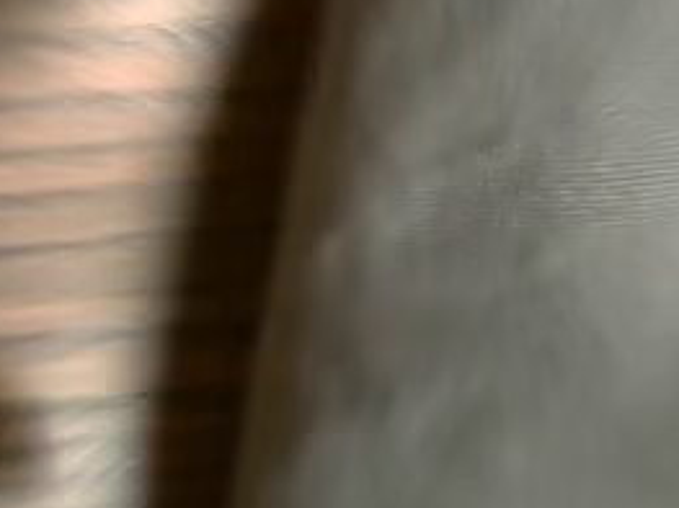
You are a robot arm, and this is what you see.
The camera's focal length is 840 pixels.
depth reading for the spot at 447,248: 4.5 inches.
the spot at 496,496 distance from lens: 5.2 inches.
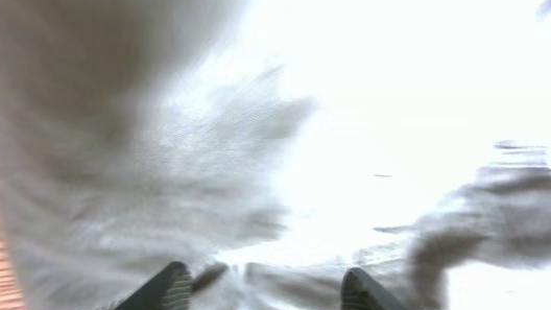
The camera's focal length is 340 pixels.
depth reading for the spot at 37,221: 5.9 inches.
the spot at 93,136 distance from lens: 5.6 inches.
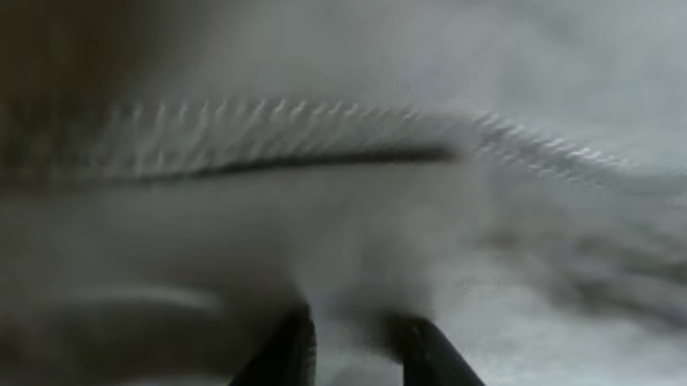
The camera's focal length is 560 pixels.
depth reading for the spot at 272,262: 5.1 inches.
the spot at 322,260 distance from lens: 5.2 inches.
